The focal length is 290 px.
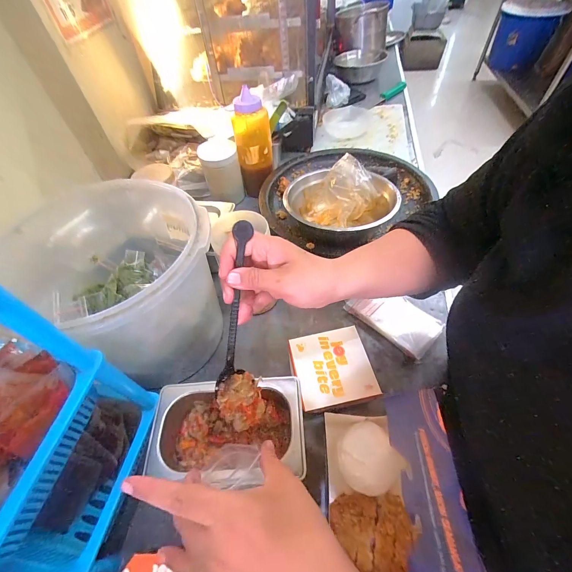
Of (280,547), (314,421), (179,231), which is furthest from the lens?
(179,231)

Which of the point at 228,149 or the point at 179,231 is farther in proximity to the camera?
the point at 228,149

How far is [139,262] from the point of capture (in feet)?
1.601

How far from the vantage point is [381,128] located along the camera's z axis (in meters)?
0.944

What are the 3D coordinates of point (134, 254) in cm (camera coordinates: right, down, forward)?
(-25.8, -5.3, 49.3)

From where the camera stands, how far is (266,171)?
0.712m

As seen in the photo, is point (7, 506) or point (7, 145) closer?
point (7, 506)

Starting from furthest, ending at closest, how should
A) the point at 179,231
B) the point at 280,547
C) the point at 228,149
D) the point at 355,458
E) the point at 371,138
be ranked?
the point at 371,138 → the point at 228,149 → the point at 179,231 → the point at 355,458 → the point at 280,547

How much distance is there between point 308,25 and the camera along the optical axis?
838 millimetres

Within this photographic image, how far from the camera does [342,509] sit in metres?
0.347

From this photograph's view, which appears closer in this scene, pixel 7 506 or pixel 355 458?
pixel 7 506

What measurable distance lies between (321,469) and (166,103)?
1.012 meters

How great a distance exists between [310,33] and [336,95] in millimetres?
218

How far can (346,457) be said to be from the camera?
0.356 meters

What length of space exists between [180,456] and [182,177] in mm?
634

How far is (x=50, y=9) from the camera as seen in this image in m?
0.560

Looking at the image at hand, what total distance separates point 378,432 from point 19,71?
942 mm

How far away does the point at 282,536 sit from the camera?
7.59 inches

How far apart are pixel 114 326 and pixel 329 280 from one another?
219mm

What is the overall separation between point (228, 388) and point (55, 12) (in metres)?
0.812

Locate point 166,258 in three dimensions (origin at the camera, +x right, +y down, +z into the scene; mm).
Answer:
(-216, -49, 526)

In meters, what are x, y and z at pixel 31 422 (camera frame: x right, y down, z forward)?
(-0.219, 0.118, 0.249)

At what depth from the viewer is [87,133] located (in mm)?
726
